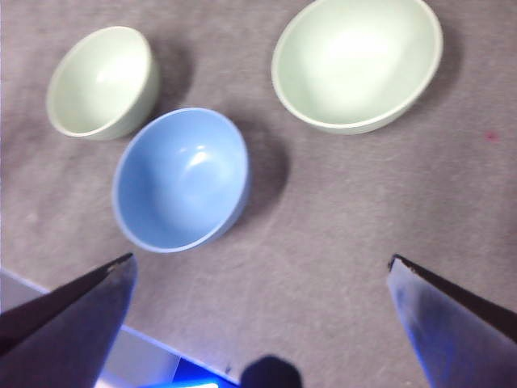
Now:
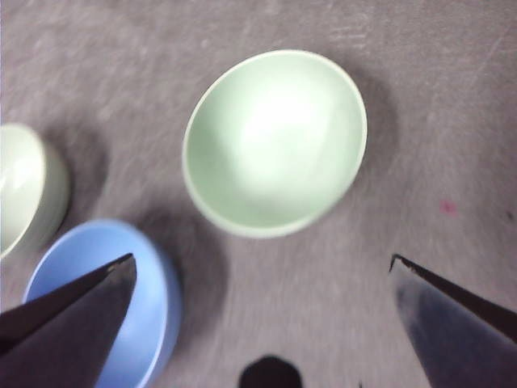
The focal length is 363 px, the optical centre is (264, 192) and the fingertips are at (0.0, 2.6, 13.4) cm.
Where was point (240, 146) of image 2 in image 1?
[317, 70]
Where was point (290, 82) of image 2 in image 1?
[372, 16]
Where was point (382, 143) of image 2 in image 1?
[443, 80]
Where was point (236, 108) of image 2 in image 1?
[319, 36]
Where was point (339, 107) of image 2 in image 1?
[414, 42]
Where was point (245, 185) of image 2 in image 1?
[317, 100]
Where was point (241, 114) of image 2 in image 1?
[322, 42]
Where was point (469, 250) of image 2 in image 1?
[503, 170]
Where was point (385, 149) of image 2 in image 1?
[446, 86]
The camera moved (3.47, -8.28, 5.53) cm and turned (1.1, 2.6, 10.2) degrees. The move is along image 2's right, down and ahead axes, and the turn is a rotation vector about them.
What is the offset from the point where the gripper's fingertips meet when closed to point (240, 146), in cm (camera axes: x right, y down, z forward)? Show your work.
Match in image 1: (317, 70)
Lens distortion: small
Without the rotation = (317, 70) rotated by (-1.1, -2.6, -10.2) degrees = (279, 72)
Shift in y = 72 − 146 = -74 px
Pixels from centre = 72 − 192 = -120 px
Depth = (focal length × move down − pixels from centre × move ahead) / shift = (363 × (-8.28) − (-120) × 5.53) / (-74) = (-3005.64 − (-663.6)) / (-74) = -2342.04 / (-74) = 31.6 cm
Right of the camera = (x − centre x) × depth / focal length = (240 − 264) × 31.6 / 363 = -2.1 cm
Down from the camera = (y − centre y) × depth / focal length = (146 − 192) × 31.6 / 363 = -4.0 cm
Offset = (right, down, depth) − fingertips = (-2.1, -4.0, 31.6) − (0.0, 2.6, 13.4) = (-2.1, -6.6, 18.2) cm
If I closed now, would that point be between the fingertips? no
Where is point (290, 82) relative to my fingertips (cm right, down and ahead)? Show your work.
Match in image 1: (372, 16)
Lens distortion: small
Without the rotation = (372, 16) rotated by (-1.1, -2.6, -10.2) degrees = (322, 12)
Shift in y = 12 − 82 = -70 px
Pixels from centre = 12 − 192 = -180 px
Depth = (focal length × move down − pixels from centre × move ahead) / shift = (363 × (-8.28) − (-180) × 5.53) / (-70) = (-3005.64 − (-995.4)) / (-70) = -2010.24 / (-70) = 28.7 cm
Right of the camera = (x − centre x) × depth / focal length = (290 − 264) × 28.7 / 363 = 2.1 cm
Down from the camera = (y − centre y) × depth / focal length = (82 − 192) × 28.7 / 363 = -8.7 cm
Offset = (right, down, depth) − fingertips = (2.1, -8.7, 28.7) − (0.0, 2.6, 13.4) = (2.1, -11.3, 15.3) cm
If I closed now, would that point be between the fingertips? no
